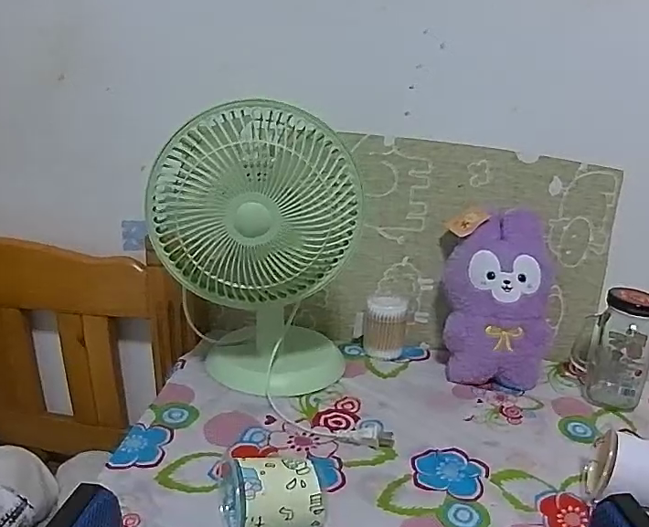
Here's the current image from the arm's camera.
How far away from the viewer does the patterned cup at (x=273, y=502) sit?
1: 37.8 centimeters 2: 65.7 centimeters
1
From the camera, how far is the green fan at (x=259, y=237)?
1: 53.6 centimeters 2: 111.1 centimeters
1
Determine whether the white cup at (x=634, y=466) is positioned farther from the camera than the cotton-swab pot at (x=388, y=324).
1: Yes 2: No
2
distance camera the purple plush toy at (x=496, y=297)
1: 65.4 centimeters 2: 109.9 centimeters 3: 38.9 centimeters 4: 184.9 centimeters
1
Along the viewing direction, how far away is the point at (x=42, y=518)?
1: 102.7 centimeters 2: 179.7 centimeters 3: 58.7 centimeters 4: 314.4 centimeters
3
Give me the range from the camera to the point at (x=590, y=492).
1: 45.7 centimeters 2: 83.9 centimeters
1
